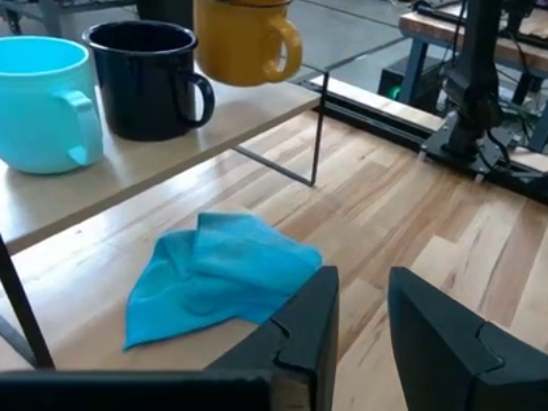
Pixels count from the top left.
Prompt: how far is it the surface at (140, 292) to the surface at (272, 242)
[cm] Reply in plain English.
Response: distance from the surface at (140, 292) to the surface at (272, 242) is roughly 14.8 centimetres

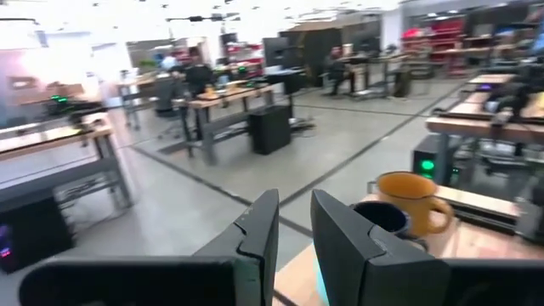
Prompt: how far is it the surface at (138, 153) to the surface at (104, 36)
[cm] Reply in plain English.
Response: distance from the surface at (138, 153) to the surface at (104, 36) is roughly 224.8 centimetres

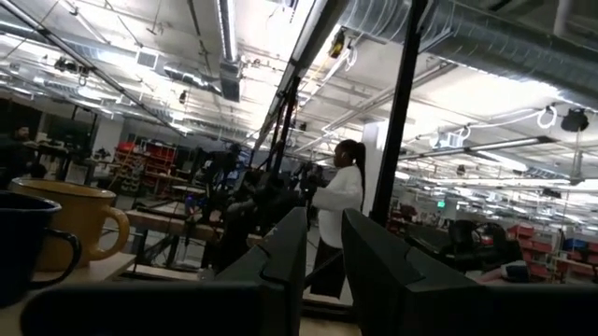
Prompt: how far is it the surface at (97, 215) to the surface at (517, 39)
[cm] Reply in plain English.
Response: distance from the surface at (97, 215) to the surface at (517, 39) is roughly 301.6 centimetres

